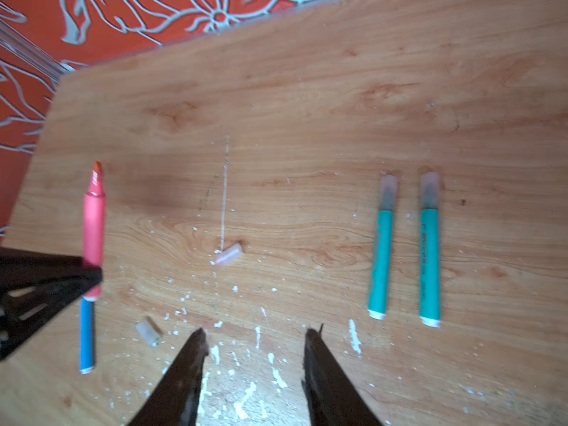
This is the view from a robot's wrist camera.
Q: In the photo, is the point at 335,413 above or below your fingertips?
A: below
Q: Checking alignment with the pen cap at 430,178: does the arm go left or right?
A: right
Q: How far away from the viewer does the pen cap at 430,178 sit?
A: 24.2 centimetres
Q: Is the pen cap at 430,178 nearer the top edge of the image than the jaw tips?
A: yes
